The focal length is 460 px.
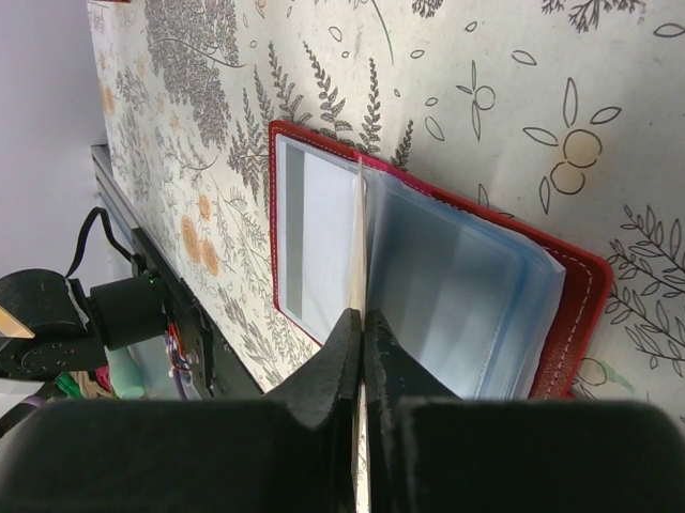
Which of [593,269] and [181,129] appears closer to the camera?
[593,269]

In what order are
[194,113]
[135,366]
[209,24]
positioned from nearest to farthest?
[209,24] → [194,113] → [135,366]

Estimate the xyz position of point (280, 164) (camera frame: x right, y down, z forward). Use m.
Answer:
(-0.026, -0.040, 0.203)

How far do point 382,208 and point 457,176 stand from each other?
0.025 m

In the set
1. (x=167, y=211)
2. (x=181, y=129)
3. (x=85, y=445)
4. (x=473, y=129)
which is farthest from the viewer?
(x=167, y=211)

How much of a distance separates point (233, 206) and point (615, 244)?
228mm

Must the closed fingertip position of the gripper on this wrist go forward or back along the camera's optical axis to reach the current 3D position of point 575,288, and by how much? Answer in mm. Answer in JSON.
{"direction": "back", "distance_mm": 37}

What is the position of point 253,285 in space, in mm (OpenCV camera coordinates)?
(-56, 19, 296)

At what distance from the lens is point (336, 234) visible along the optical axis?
18.6 cm

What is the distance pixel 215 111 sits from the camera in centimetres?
27.8

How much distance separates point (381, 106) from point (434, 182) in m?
0.035

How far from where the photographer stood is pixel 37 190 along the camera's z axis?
0.638 metres

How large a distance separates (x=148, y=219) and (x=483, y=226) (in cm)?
43.0

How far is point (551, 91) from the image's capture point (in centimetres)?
11.1

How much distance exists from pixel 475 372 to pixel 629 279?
0.164 feet

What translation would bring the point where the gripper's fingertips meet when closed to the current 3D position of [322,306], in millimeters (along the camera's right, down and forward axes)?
(-16, 3, 61)

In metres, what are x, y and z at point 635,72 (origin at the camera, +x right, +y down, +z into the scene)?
(0.062, -0.039, 0.095)

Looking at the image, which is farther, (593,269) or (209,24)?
(209,24)

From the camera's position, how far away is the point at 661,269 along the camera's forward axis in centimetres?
10.0

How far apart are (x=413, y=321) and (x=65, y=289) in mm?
367

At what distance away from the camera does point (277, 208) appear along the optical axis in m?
0.219

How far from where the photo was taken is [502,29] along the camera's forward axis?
118 mm

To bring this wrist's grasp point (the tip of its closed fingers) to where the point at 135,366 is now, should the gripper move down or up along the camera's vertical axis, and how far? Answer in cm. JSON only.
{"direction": "down", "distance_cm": 15.5}

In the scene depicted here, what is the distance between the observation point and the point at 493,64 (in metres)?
0.122

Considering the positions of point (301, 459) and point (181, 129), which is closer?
point (301, 459)

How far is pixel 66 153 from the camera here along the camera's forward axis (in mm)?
636

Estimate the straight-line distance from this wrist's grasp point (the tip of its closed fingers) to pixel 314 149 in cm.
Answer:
7.4
